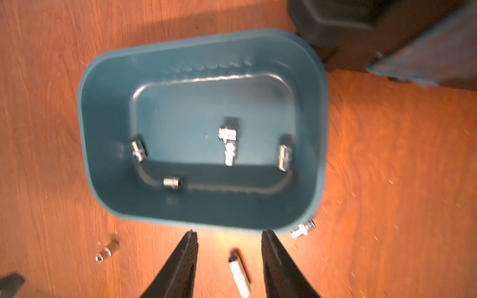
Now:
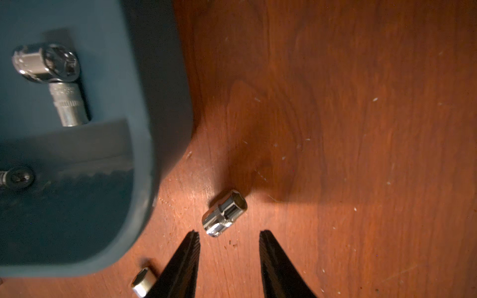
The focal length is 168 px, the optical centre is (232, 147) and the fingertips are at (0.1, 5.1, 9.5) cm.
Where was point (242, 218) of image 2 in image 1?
[308, 234]
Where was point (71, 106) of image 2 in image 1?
[232, 155]
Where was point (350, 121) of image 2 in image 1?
[377, 189]
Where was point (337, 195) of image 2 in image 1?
[366, 229]
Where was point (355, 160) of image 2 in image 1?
[378, 210]
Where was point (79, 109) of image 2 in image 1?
[234, 156]
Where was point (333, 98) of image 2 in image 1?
[369, 177]
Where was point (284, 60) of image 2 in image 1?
[346, 155]
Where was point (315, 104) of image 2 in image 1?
[359, 178]
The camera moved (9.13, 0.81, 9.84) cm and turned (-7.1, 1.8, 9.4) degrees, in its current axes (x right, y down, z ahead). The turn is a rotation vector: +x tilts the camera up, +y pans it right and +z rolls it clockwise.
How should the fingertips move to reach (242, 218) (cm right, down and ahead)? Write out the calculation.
Same point in image 1: (308, 234)
Lens distortion: small
Corrected for the turn = (308, 234) rotated by (7.1, -1.8, -9.4) degrees = (309, 196)
Disparity in x = 309 - 242 = 67 px
Pixels from centre = 309 - 232 = 77 px
Depth = (focal length * move right - pixels from centre * move ahead) / disparity = (168 * 9.13 - 77 * 9.84) / 67 = (1533.84 - 757.68) / 67 = 776.16 / 67 = 11.6 cm
Right of the camera ~ 0.7 cm
Down from the camera ~ 4.6 cm
Offset = (right, down, depth) - fingertips = (0.7, 4.6, 11.6) - (0.1, 5.1, 9.5) = (0.6, -0.5, 2.1) cm
Between the fingers? no
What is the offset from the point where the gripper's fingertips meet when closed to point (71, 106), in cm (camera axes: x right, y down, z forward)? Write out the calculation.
Same point in image 1: (232, 155)
Lens distortion: small
Corrected for the turn = (232, 155) rotated by (7.1, -1.8, -9.4) degrees = (226, 135)
Disparity in x = 226 - 71 = 155 px
Pixels from centre = 226 - 232 = -6 px
Depth = (focal length * move right - pixels from centre * move ahead) / disparity = (168 * 9.13 - (-6) * 9.84) / 155 = (1533.84 - (-59.04)) / 155 = 1592.88 / 155 = 10.3 cm
Right of the camera = (x - centre x) * depth / focal length = (71 - 232) * 10.3 / 168 = -9.9 cm
Down from the camera = (y - centre y) * depth / focal length = (106 - 147) * 10.3 / 168 = -2.5 cm
Offset = (right, down, depth) - fingertips = (-9.9, -2.5, 10.3) - (0.1, 5.1, 9.5) = (-10.0, -7.6, 0.8) cm
Between the fingers? no
